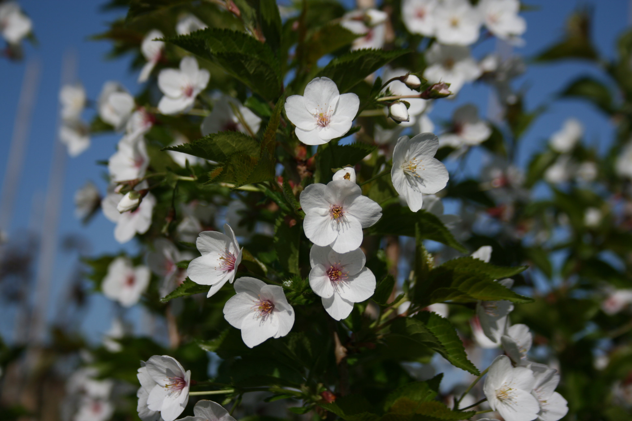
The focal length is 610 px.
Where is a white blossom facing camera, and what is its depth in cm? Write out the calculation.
Location: (337, 214)
Edges: (301, 204), (375, 223)
Size in pixels = √((375 - 301)² + (223 - 204)²) = 76 px
Physical size ≈ 2.9 cm
Distance = focal length · physical size / size in pixels = 610 · 2.9 / 76 = 23.3 cm
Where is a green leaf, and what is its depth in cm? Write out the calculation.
Location: (408, 221)
Edges: (382, 218), (466, 249)
Size in pixels = √((466 - 382)² + (249 - 218)²) = 90 px
Physical size ≈ 4.1 cm
Distance = focal length · physical size / size in pixels = 610 · 4.1 / 90 = 27.8 cm
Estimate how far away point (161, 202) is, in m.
0.337
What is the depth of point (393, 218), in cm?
27.4
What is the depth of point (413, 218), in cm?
27.1
